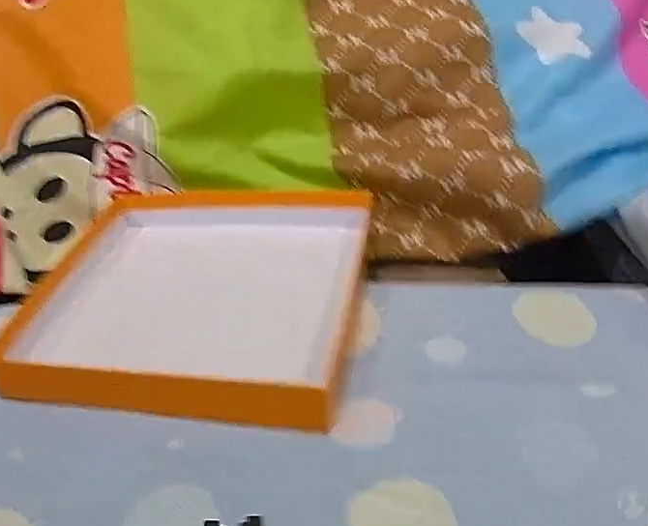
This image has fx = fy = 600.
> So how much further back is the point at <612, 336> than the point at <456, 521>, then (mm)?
Estimated 94 mm.
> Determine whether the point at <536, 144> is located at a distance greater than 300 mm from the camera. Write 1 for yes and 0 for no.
1
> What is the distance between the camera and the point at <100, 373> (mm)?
About 292 mm.
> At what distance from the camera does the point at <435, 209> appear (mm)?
Estimated at 439 mm.
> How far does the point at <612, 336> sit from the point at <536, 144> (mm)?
~158 mm
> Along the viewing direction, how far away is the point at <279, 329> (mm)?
Maybe 351 mm.
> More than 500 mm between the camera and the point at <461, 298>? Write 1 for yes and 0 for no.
0
